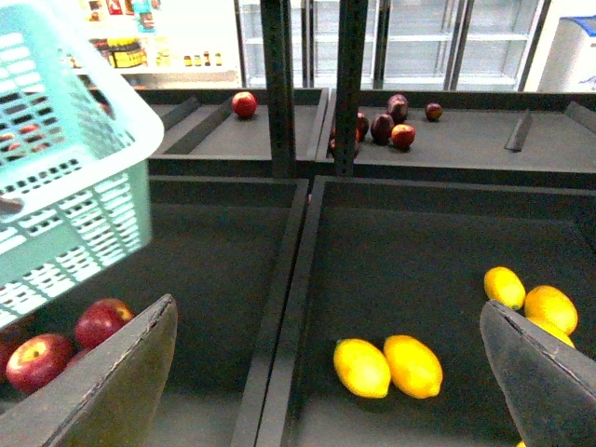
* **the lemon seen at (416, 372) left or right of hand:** right
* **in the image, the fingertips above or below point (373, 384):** above
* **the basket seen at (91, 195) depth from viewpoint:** 13 in
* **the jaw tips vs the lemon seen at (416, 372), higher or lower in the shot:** higher
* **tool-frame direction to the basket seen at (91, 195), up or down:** down
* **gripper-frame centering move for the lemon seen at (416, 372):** right by 6 in; down by 13 in
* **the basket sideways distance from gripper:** left by 8 in
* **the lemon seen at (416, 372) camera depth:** 19 in
